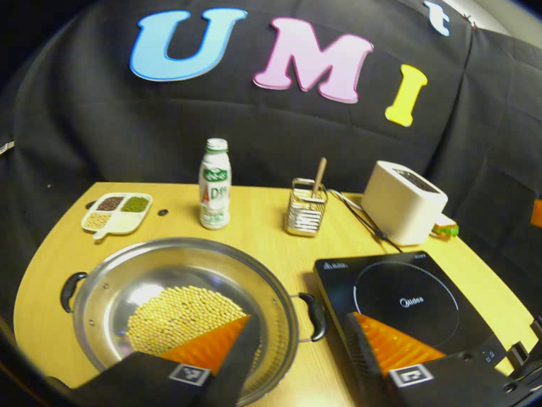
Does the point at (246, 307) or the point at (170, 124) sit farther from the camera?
the point at (170, 124)
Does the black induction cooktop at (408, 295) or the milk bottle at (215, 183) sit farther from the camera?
the milk bottle
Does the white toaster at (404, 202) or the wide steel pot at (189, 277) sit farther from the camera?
the white toaster
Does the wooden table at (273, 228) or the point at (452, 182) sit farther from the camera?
the point at (452, 182)
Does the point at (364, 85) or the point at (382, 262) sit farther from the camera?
the point at (364, 85)
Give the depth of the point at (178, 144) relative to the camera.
approx. 630mm
